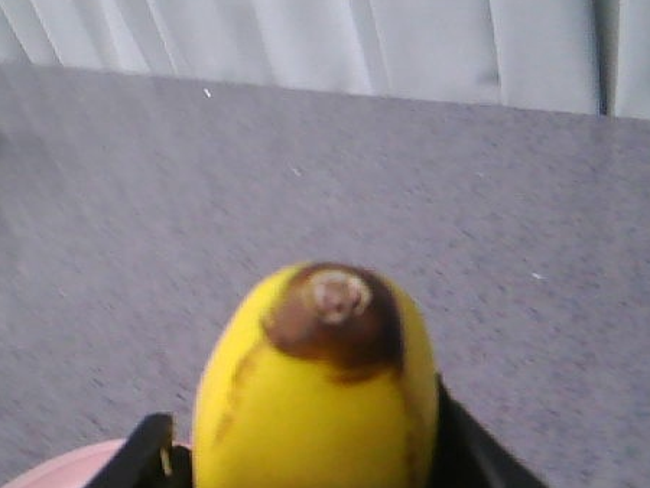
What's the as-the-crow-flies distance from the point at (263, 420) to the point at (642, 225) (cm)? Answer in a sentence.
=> I'd say 45.8 centimetres.
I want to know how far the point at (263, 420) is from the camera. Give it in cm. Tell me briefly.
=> About 8.3 centimetres.
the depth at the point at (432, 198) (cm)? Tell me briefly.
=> 56.3 centimetres.
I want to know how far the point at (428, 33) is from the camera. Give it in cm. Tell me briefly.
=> 63.3 centimetres.
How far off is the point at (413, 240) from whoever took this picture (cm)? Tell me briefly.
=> Depth: 52.7 centimetres.
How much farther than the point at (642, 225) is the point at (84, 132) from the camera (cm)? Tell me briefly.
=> 33.3 centimetres more distance.
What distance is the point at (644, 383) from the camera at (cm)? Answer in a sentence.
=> That's 39.0 centimetres.
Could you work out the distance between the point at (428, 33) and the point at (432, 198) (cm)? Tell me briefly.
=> About 16.3 centimetres apart.
